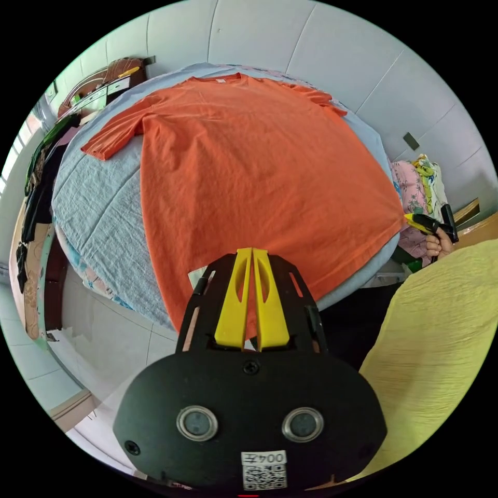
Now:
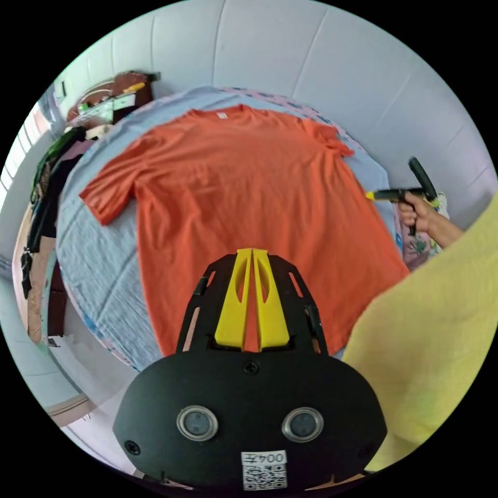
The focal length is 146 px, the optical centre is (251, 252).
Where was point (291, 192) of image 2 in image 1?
[290, 127]
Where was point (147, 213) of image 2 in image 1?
[152, 138]
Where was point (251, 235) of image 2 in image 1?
[255, 149]
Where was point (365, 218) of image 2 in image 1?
[362, 158]
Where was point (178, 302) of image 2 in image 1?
[178, 201]
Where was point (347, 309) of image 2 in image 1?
[359, 226]
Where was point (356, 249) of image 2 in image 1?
[356, 177]
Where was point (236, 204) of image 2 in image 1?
[239, 130]
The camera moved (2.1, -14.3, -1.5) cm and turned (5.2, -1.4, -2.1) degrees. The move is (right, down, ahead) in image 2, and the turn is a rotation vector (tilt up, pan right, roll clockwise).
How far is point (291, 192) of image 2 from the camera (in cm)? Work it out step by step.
Same point in image 1: (290, 127)
Lens distortion: too large to triangulate
Depth ≈ 32.2 cm
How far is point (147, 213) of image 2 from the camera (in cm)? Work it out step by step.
Same point in image 1: (152, 138)
Lens distortion: too large to triangulate
Depth ≈ 24.4 cm
